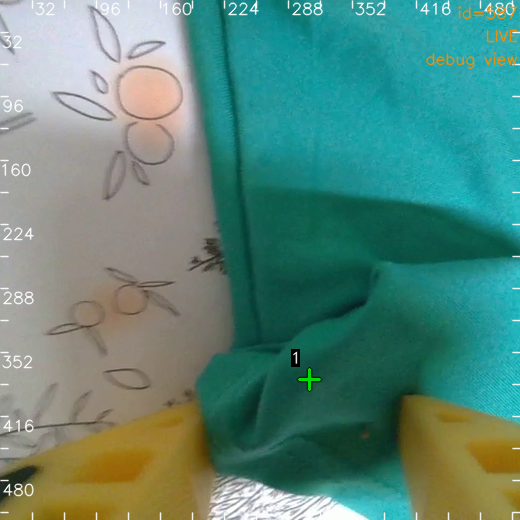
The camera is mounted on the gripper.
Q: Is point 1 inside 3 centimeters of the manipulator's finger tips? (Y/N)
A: Y.
